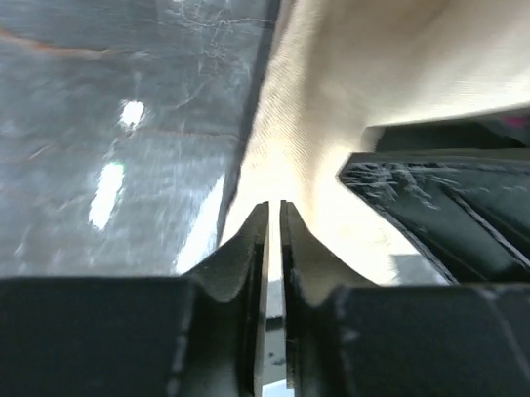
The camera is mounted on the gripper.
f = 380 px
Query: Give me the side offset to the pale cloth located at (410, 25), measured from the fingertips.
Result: About 6.1 cm to the right.
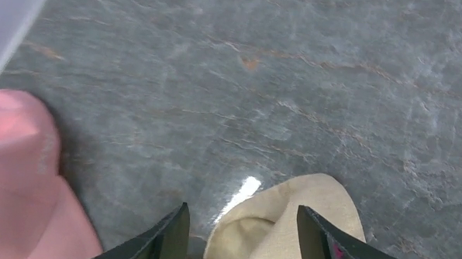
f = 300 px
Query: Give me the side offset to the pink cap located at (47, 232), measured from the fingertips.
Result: About 19.0 cm to the left.
